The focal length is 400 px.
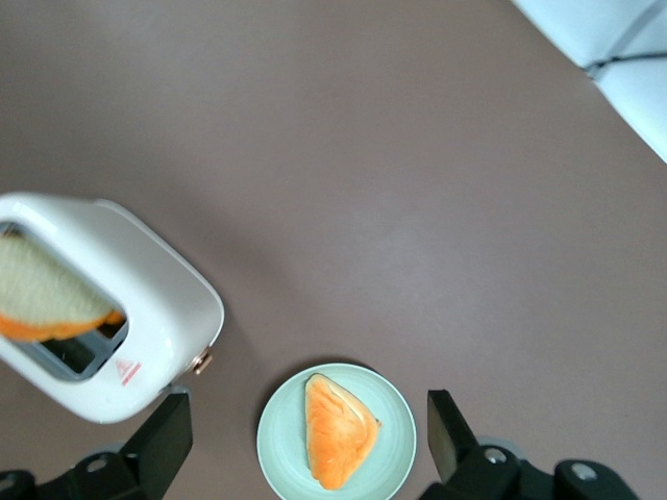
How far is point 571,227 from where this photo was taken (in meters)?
0.537

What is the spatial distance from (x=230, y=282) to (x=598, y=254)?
49.4cm

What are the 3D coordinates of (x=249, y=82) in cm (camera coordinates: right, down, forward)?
(-11.5, -21.7, 51.6)

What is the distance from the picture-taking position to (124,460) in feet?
0.325

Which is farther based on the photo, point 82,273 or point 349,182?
point 349,182

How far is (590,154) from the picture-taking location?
53.3 centimetres

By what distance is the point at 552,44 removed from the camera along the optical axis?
0.526 meters

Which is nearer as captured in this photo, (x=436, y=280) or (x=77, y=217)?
(x=77, y=217)

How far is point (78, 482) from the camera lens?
3.42 inches

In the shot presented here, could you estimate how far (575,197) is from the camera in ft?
1.756

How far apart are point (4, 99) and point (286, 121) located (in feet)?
1.163

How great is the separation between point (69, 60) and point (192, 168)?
205mm

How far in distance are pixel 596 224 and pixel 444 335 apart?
255 mm

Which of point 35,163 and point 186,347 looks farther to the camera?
point 35,163

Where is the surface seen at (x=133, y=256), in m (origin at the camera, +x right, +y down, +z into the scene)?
(-0.209, 0.006, 0.408)

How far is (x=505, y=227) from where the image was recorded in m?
0.534

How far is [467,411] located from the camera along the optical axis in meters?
0.540
